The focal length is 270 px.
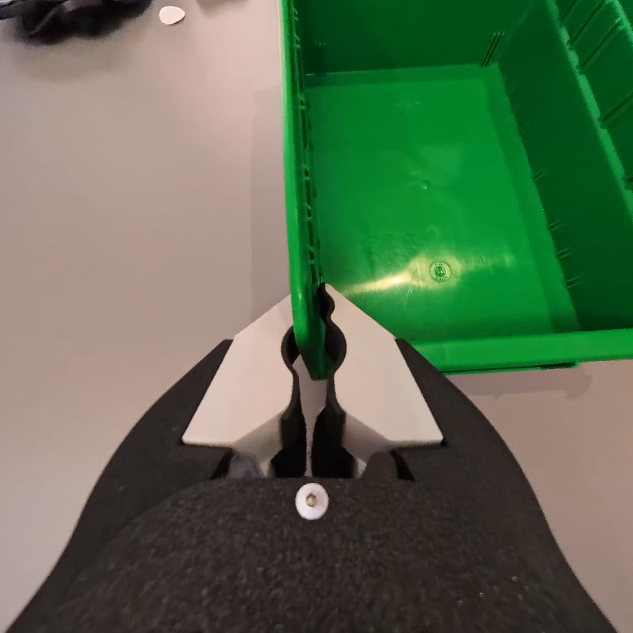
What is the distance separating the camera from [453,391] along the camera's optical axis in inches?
3.02

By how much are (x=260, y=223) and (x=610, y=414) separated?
11.18 inches

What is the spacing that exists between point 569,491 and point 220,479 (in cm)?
22.5

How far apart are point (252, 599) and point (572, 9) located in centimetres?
34.6

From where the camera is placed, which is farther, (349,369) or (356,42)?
(356,42)

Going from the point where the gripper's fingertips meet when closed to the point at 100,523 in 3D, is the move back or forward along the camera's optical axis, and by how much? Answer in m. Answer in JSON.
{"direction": "back", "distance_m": 0.103}

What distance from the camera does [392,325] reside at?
7.61 inches

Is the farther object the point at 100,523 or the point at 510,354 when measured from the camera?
the point at 510,354

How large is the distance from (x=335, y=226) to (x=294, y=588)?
210 millimetres

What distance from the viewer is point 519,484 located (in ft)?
0.184

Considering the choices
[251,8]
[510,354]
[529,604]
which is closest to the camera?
[529,604]

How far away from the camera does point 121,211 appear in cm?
21.9

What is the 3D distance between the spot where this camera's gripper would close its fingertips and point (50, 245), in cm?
22.4

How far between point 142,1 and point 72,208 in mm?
250

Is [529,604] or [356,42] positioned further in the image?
[356,42]

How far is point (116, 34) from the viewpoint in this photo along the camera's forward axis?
0.267 meters

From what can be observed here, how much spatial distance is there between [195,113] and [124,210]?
11.2 cm

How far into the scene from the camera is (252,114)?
24.2 centimetres

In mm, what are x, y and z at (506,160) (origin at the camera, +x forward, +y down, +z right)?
(226, -133, 162)

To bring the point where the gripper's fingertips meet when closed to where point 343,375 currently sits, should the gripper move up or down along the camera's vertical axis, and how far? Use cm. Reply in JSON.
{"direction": "down", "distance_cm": 3.2}

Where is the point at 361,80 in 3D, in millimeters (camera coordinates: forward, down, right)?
(250, -222, 42)

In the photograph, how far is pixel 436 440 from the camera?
0.064m

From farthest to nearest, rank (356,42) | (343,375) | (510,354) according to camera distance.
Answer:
(356,42)
(510,354)
(343,375)

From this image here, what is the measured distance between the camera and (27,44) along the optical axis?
0.264 metres

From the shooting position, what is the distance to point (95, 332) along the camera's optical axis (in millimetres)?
194

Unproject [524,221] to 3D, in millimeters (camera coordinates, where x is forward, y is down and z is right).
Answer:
(212, -76, 165)

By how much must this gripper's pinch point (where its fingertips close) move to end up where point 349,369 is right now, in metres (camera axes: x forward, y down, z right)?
(-0.069, 0.031, 0.010)
